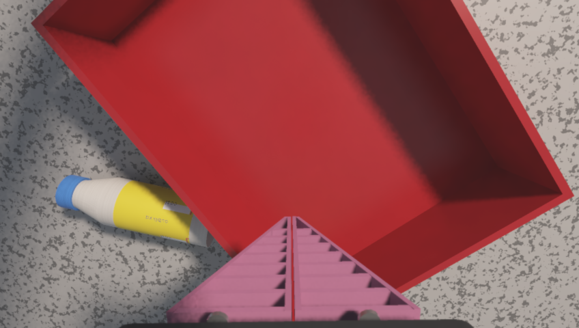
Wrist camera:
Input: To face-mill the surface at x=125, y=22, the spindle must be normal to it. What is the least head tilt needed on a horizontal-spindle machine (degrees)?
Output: 1 deg.
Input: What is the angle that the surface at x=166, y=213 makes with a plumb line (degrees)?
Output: 64 deg.
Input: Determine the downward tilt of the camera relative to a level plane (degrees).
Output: 75 deg.
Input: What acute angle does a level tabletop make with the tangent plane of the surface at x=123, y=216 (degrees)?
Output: 1 deg.
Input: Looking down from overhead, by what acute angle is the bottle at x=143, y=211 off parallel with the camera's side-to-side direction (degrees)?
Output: 12 deg.
